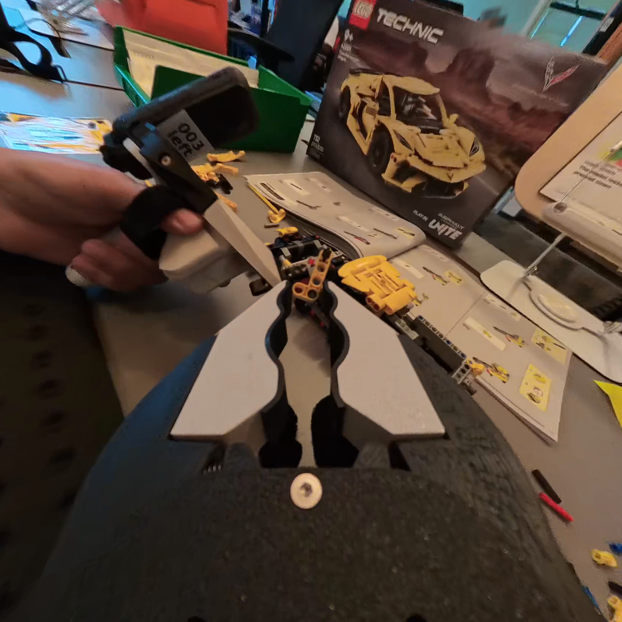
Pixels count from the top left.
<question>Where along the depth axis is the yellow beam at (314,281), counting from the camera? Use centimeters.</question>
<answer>14.8 centimeters.</answer>
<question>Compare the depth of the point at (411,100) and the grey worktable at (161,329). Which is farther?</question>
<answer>The point at (411,100).</answer>
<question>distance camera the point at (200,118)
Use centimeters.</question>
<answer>20.6 centimeters.</answer>
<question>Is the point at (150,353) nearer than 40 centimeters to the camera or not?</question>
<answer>Yes.</answer>
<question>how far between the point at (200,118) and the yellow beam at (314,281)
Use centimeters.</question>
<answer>17.2 centimeters.</answer>
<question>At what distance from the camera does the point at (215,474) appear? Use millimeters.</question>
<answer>52 millimeters.</answer>
